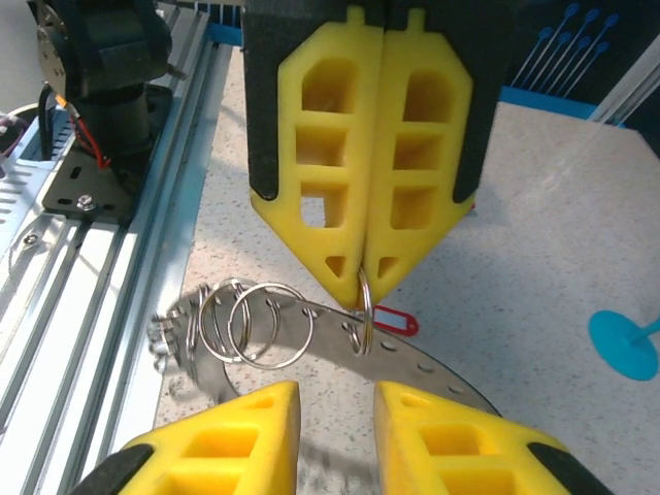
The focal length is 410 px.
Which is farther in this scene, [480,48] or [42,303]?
[42,303]

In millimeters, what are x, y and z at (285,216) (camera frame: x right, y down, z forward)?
(-10, -8, 88)

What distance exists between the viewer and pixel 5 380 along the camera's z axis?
259 mm

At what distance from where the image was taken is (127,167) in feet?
1.225

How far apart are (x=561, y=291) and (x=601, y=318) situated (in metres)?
0.046

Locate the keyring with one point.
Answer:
(367, 318)

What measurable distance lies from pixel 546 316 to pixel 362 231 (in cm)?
38.0

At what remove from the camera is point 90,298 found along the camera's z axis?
0.304 meters

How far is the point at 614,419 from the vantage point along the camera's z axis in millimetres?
350

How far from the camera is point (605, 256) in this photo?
0.482 metres

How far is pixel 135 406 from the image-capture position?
27.0 centimetres

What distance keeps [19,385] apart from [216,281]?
0.146 m

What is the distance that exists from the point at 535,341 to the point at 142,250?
0.367 m

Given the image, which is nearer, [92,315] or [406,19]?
[406,19]

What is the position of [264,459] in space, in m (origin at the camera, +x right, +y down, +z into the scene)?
(-0.010, 0.031, 0.061)

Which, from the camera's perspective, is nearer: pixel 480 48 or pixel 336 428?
pixel 480 48

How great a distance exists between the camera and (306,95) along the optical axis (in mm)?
83

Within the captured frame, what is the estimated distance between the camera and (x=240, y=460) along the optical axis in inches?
2.39
